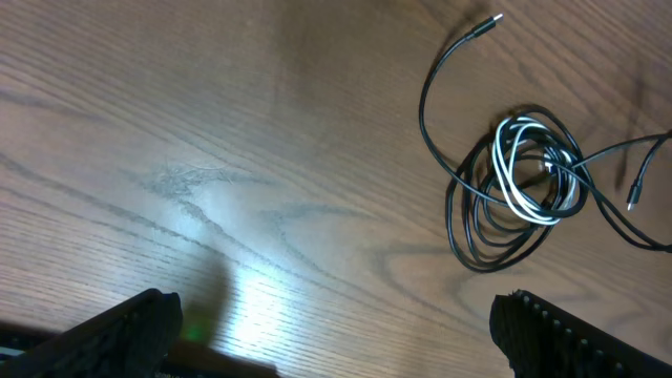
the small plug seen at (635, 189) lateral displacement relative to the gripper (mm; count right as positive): 328
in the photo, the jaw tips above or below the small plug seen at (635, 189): below
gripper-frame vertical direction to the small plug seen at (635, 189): down
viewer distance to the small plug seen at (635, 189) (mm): 372
